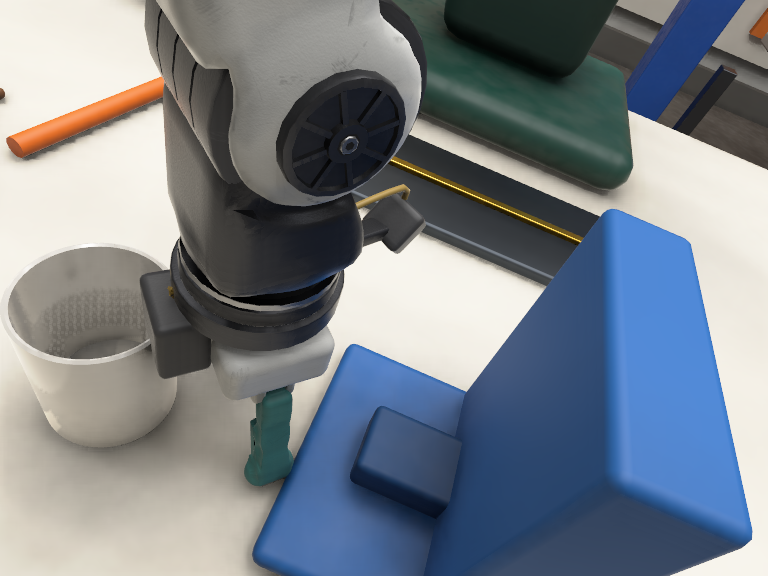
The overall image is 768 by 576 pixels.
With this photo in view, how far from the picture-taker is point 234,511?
0.857ft

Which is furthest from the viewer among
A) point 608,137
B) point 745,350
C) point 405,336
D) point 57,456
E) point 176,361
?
point 608,137

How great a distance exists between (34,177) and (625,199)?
570 millimetres

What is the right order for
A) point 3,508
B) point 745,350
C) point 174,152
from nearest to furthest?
point 174,152
point 3,508
point 745,350

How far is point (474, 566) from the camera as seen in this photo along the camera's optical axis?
19.2 centimetres

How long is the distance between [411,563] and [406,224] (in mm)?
167

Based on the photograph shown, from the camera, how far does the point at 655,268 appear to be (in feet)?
0.636

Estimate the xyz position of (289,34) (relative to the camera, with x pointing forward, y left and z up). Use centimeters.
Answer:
(11.1, 2.0, 5.4)

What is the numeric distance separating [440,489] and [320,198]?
0.174 meters

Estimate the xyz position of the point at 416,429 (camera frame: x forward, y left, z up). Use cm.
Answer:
(27.9, -1.8, -7.6)

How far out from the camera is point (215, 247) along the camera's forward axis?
15.7 centimetres

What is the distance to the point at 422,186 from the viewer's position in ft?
1.557

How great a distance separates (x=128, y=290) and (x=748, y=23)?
14.194 feet

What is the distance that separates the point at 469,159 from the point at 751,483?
14.69 inches

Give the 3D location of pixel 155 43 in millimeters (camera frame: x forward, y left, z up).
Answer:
(140, 62, 66)

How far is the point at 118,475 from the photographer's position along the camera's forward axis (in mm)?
257

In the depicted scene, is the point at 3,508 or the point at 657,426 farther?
the point at 3,508

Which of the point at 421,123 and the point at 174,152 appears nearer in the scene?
the point at 174,152

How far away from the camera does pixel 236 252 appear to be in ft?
0.512

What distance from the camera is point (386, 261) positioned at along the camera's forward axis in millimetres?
413

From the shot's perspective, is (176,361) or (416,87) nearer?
(416,87)

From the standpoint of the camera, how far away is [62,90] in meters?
0.441

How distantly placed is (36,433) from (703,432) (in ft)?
0.949
